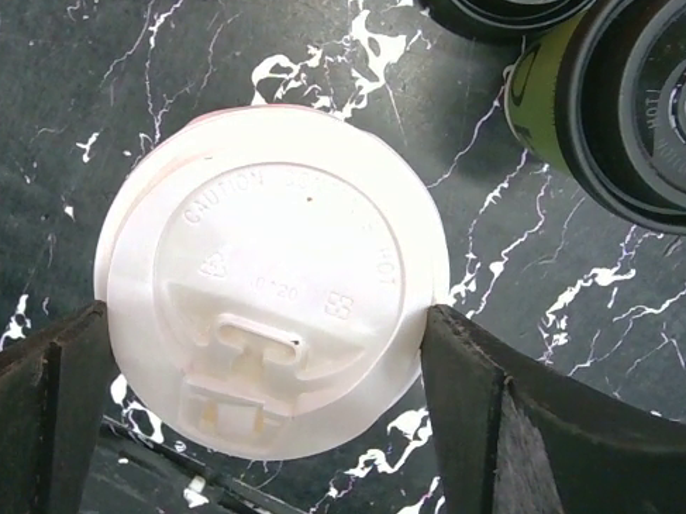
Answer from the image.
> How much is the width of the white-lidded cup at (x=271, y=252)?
3.1 inches
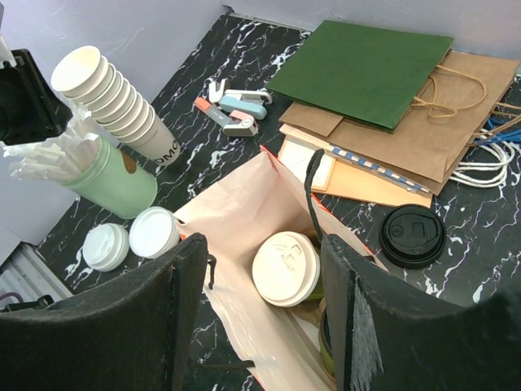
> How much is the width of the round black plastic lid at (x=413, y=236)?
3.4 inches
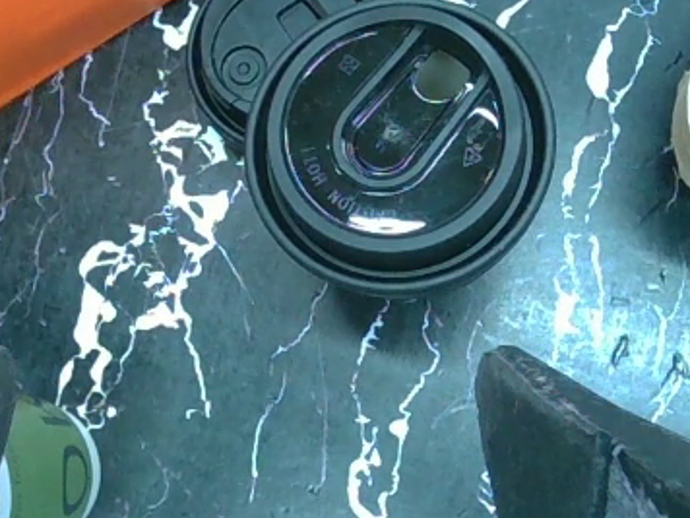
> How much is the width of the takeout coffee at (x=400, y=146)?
3.4 inches
